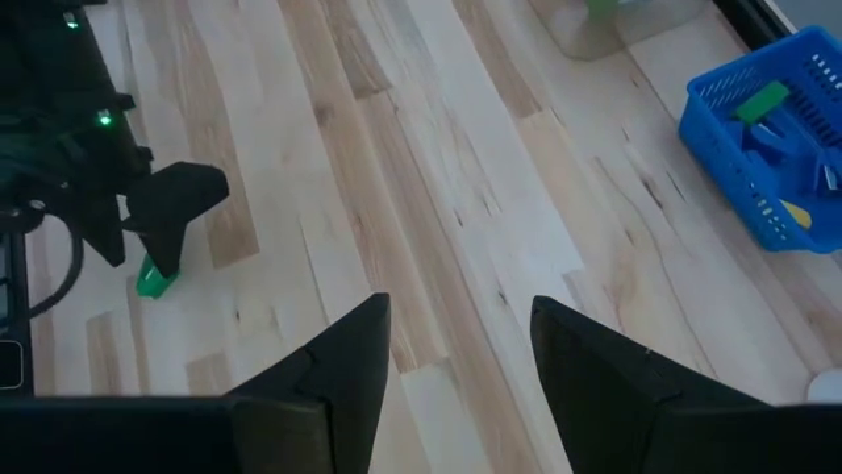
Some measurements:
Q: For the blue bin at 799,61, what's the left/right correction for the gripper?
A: Right by 290 mm
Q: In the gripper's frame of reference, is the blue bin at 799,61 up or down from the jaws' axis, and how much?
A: Up by 69 mm
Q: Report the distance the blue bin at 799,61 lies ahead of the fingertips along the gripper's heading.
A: 273 mm
